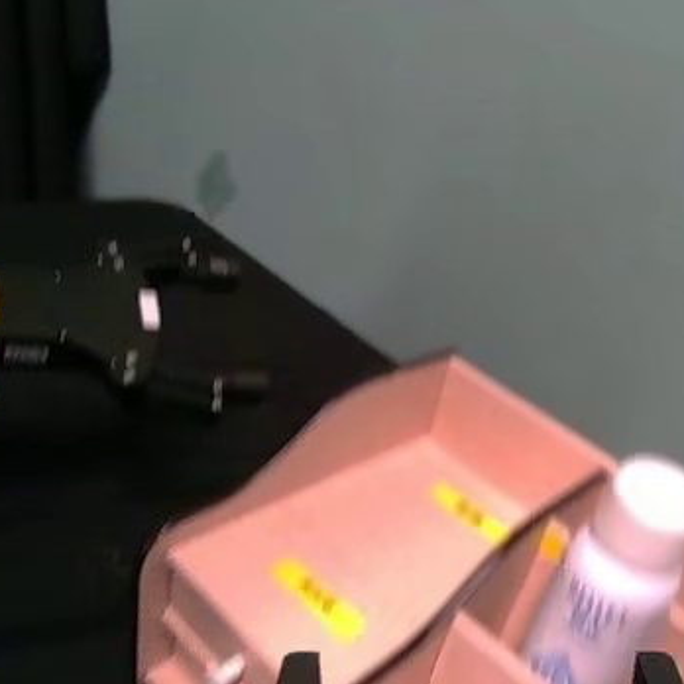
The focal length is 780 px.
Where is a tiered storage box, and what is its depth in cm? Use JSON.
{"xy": [374, 527], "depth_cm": 37.6}
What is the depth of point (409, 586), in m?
0.349
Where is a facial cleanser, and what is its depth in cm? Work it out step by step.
Pixel: (622, 576)
Endpoints: (566, 556), (670, 608)
Size in pixels = √((670 - 566)² + (608 - 556)²) = 116 px
Actual size ≈ 4.1 cm
Distance from the camera = focal length × actual size / size in pixels = 780 × 4.1 / 116 = 27.6 cm
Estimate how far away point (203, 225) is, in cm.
82.0
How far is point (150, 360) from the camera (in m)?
0.364
